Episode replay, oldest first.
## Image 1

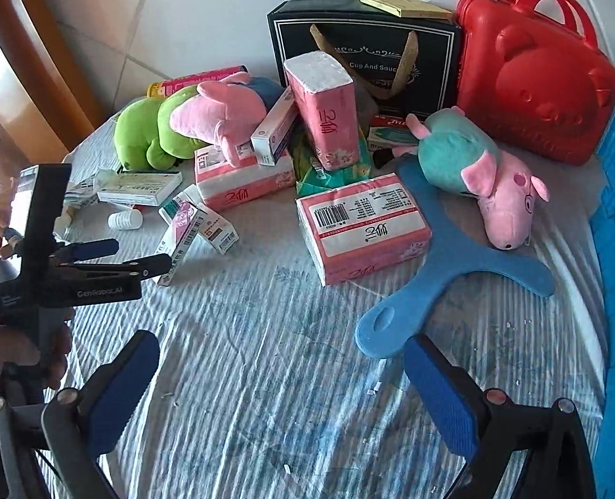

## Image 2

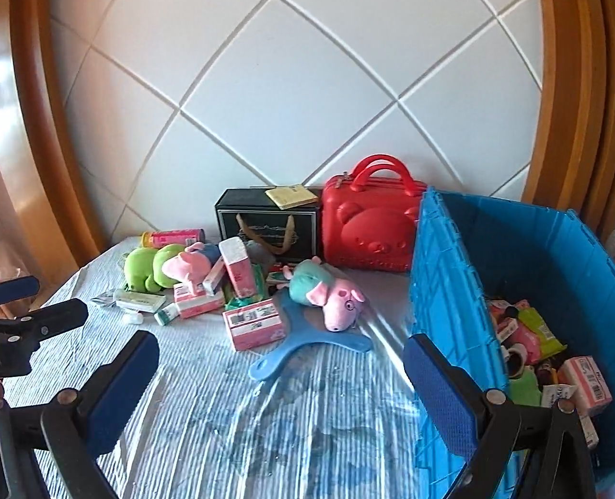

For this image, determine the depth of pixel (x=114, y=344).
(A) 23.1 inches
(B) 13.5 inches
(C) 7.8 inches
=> (A)
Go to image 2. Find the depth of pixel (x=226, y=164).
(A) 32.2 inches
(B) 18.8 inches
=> (A)
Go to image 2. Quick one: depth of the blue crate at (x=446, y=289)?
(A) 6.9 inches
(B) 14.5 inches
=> (B)
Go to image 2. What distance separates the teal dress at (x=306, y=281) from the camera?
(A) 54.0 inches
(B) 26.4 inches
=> (B)
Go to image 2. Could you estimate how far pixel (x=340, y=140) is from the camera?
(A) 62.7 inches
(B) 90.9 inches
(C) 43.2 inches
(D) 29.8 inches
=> (D)
